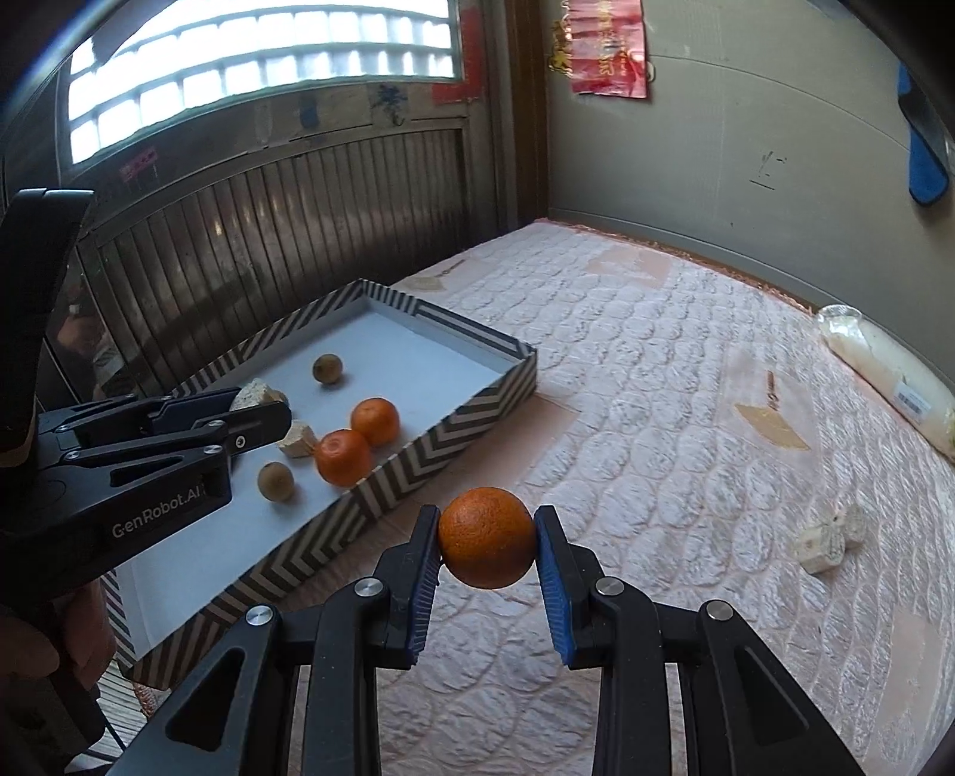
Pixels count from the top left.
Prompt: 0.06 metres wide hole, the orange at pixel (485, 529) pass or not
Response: Yep

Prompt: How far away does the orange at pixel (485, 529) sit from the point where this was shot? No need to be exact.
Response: 0.10 metres

